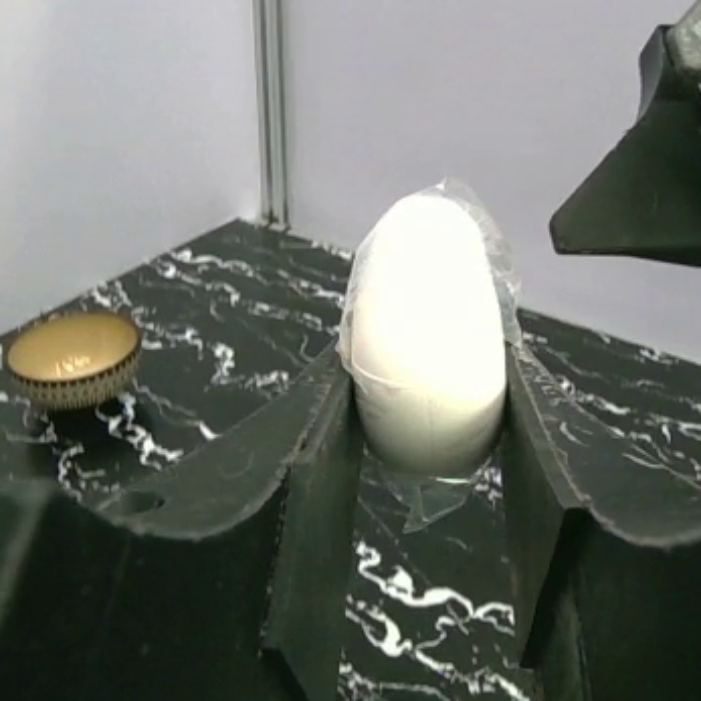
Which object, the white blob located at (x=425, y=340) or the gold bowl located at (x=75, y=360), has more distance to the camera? The gold bowl
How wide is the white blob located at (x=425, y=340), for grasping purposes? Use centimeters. 2.4 centimeters
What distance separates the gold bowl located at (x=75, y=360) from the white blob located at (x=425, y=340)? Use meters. 0.667 meters
